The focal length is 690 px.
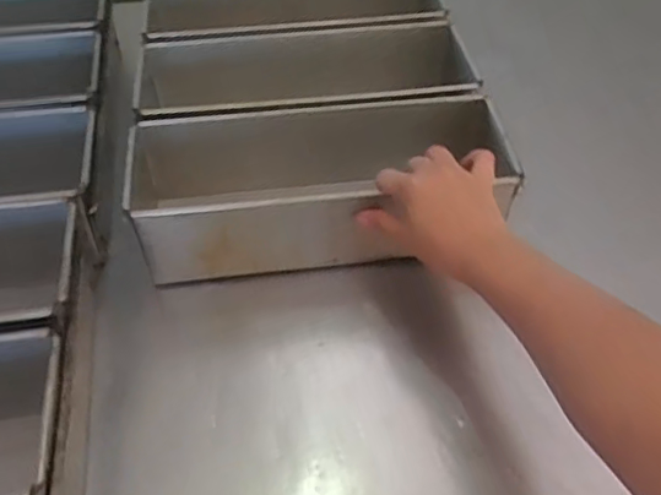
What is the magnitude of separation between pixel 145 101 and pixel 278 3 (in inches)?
8.26

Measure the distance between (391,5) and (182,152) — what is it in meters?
0.323

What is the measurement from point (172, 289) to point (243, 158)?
0.451 feet

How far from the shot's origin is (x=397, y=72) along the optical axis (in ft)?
2.353

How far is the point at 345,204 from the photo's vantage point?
557 millimetres

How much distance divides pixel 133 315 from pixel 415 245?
287 mm

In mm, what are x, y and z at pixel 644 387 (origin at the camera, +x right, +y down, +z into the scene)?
(148, 66, 323)

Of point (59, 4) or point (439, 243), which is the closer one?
point (439, 243)

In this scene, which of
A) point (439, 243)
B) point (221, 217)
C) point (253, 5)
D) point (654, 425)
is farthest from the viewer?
point (253, 5)

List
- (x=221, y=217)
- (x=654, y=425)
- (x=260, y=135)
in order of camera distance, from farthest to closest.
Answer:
(x=260, y=135) → (x=221, y=217) → (x=654, y=425)

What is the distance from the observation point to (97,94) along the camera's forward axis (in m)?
0.646

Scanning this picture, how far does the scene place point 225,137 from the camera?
62.2 centimetres

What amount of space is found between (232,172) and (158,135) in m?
0.073

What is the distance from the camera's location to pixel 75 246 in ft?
1.634

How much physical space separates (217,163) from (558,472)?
1.262ft

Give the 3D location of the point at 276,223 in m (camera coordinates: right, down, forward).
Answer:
(-0.043, -0.019, 0.551)

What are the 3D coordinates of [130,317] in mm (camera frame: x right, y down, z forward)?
(-184, 65, 634)

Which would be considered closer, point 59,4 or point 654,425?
point 654,425

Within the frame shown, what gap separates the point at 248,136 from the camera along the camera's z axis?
2.048 feet

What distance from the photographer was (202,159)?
629mm

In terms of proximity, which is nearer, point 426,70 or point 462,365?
point 462,365

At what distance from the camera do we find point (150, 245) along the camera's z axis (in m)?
0.539

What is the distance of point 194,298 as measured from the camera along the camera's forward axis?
59.3 cm
